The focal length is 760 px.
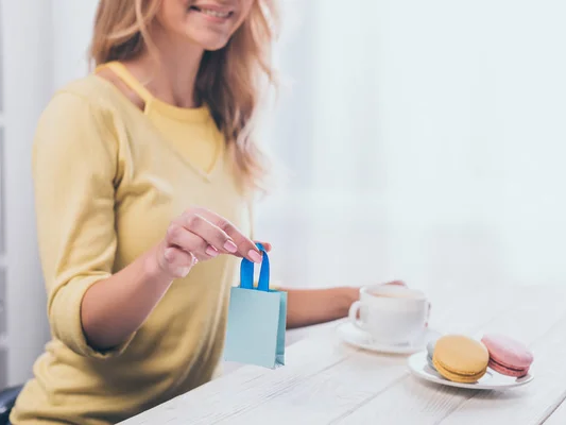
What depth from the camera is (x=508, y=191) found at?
7.09 ft

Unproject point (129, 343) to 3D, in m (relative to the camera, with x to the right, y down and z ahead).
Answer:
(-0.23, 0.20, 1.15)

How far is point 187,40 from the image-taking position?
136 cm

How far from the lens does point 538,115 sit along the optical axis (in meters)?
2.11

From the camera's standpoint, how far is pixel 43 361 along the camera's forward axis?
1.23 metres

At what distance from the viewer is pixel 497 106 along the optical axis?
2140 millimetres

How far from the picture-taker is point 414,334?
108 cm

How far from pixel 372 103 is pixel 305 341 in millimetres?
1293

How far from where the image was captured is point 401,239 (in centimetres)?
229

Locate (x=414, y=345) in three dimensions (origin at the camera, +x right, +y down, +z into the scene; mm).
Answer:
(190, 192, 1095)

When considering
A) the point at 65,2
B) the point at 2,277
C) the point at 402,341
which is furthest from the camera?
the point at 65,2

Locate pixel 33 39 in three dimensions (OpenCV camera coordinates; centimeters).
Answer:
(-82, -57, 248)

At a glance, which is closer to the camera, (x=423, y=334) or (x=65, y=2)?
(x=423, y=334)

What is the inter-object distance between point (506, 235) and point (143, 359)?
1.33m

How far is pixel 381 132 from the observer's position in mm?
2275

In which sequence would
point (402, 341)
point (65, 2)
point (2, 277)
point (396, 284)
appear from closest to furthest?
point (402, 341)
point (396, 284)
point (2, 277)
point (65, 2)

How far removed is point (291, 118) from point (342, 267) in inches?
19.5

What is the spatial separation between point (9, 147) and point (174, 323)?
1.37 meters

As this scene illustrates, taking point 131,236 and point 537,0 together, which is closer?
point 131,236

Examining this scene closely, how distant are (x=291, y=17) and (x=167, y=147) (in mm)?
633

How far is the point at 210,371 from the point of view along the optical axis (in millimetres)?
1287

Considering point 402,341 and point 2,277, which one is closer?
point 402,341

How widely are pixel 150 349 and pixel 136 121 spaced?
0.36 meters
